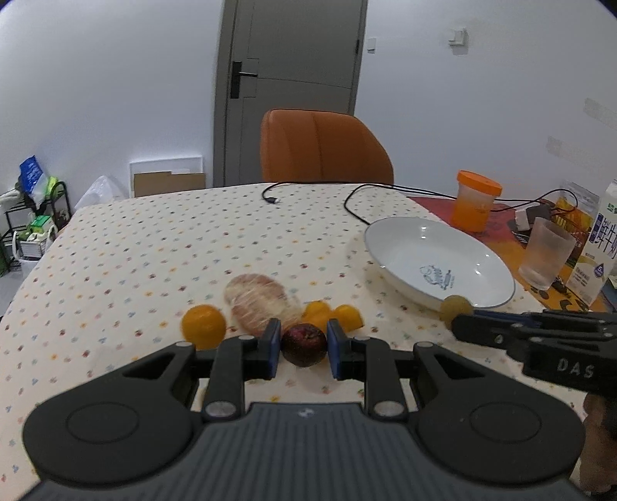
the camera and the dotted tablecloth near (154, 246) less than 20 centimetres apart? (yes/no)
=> no
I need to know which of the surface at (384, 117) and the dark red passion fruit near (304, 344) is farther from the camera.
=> the surface at (384, 117)
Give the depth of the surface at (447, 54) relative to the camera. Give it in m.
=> 0.886 metres
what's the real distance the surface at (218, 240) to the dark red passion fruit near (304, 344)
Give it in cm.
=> 27.8 centimetres
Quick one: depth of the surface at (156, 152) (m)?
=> 1.434 metres
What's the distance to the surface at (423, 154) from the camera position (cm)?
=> 119.0 centimetres
